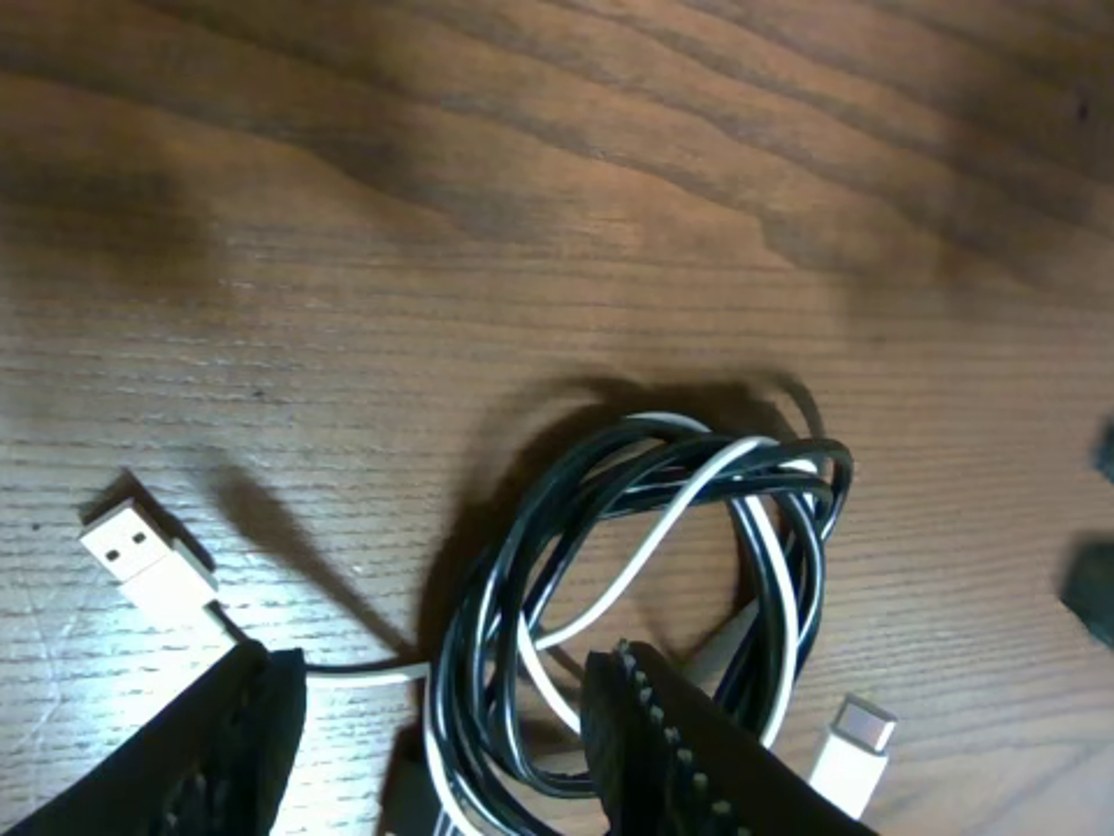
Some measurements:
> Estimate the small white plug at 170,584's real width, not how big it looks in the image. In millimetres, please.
15 millimetres
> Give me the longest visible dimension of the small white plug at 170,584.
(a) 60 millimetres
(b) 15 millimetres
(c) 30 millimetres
c
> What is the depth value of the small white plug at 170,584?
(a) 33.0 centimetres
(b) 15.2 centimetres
b
